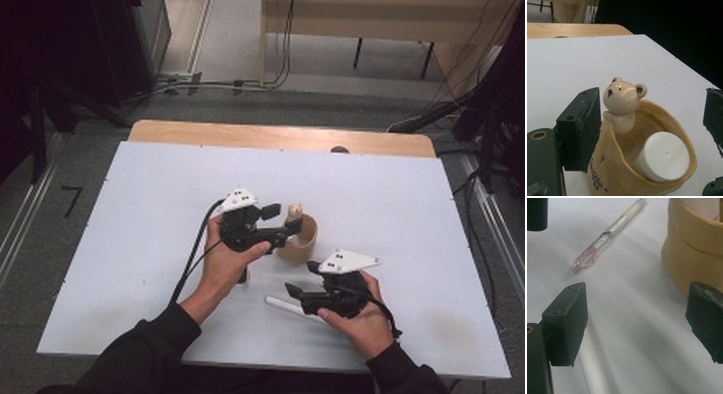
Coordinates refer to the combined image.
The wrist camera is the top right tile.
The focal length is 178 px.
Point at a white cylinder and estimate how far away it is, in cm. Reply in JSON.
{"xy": [664, 157], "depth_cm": 9.8}
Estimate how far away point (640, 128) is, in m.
0.18
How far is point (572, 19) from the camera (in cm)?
164.1
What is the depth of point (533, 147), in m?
0.06
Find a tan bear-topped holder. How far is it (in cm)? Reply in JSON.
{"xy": [612, 169], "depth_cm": 11.7}
